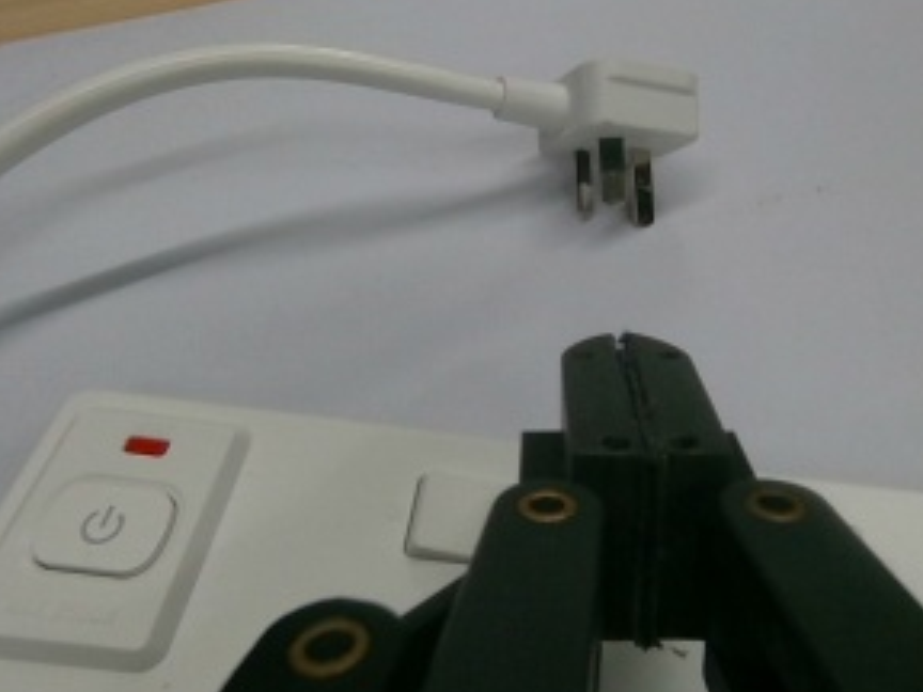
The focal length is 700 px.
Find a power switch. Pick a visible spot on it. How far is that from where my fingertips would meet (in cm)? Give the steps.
Where the fingertips would meet: at (608, 402), depth ≈ 11.4 cm
Power switch: at (107, 523), depth ≈ 10.2 cm
Ahead = object depth - fingertip depth = 10.2 - 11.4 = -1.2 cm
Right of the fingertips ≈ -7.5 cm
Down from the fingertips ≈ 1.7 cm
Total distance = sqrt(ahead^2 + right^2 + down^2) = sqrt((-1.2)^2 + (-7.5)^2 + 1.7^2) = 7.8 cm
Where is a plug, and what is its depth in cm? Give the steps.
Location: (616, 113)
Edges: (581, 216), (607, 61)
Apparent size = sqrt((607 - 581)^2 + (216 - 61)^2) = 157 px
Physical size ≈ 4.0 cm
Depth = focal length * physical size / apparent size = 700 * 4.0 / 157 = 17.8 cm
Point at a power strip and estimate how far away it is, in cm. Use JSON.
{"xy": [197, 517], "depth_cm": 10.4}
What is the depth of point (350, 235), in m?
0.181
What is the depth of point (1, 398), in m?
0.143
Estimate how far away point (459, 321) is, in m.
0.167
